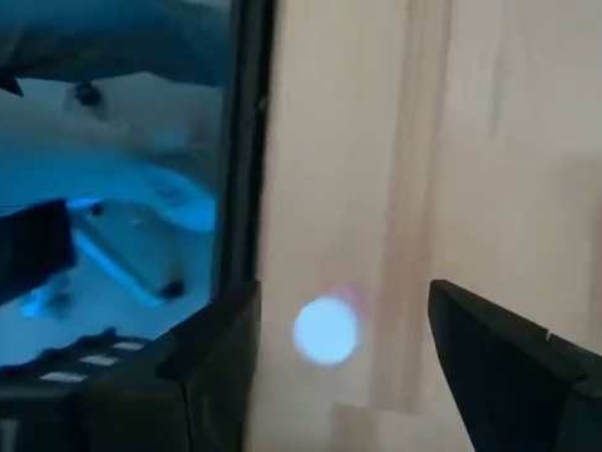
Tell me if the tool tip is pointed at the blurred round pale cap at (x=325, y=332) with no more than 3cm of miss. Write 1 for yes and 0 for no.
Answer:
0
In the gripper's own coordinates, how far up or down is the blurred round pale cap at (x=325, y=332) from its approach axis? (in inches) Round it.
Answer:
2 down
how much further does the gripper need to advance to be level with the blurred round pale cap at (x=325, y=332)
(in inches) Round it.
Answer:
2
